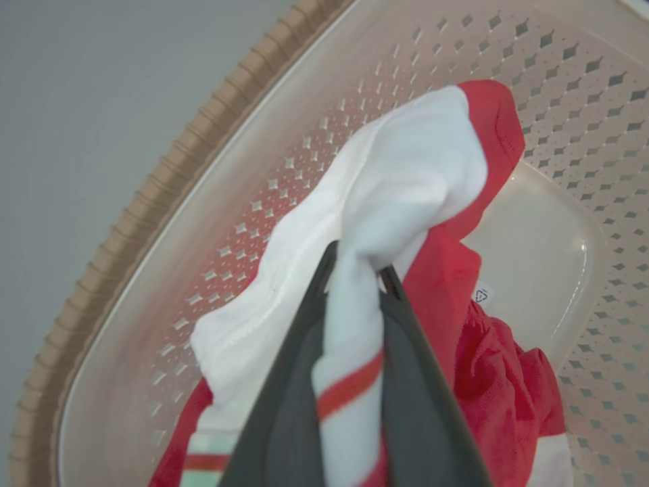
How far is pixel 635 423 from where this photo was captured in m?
0.165

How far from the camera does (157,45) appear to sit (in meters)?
0.304

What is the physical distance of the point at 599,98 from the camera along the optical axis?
15.2 cm

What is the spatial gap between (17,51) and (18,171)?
0.126m

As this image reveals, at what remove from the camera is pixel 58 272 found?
0.293 m

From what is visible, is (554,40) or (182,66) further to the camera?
(182,66)

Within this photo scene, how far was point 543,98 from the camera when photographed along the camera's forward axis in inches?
6.77

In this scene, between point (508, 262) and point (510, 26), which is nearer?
point (510, 26)

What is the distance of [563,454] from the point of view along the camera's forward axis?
18.9cm

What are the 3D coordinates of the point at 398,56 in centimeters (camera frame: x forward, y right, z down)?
(14.3, 3.3, -8.4)

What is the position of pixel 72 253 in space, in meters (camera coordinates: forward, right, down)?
(0.294, -0.216, 0.009)

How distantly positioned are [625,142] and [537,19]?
85 mm

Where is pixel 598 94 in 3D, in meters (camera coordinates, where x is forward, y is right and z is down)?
(0.151, 0.137, -0.075)

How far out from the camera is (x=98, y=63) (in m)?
0.309

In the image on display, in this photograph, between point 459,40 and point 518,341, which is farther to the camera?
point 518,341

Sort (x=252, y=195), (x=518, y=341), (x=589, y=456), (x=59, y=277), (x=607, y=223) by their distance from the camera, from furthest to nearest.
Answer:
(x=59, y=277) → (x=518, y=341) → (x=607, y=223) → (x=589, y=456) → (x=252, y=195)

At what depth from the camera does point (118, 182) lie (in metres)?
0.295

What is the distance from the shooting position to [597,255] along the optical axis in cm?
22.9

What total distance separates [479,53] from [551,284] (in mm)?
183

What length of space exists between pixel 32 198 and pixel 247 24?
0.249 meters

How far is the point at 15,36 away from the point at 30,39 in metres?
0.021

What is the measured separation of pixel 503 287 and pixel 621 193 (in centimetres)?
9.9

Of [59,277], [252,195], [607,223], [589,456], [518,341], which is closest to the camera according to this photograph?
[252,195]
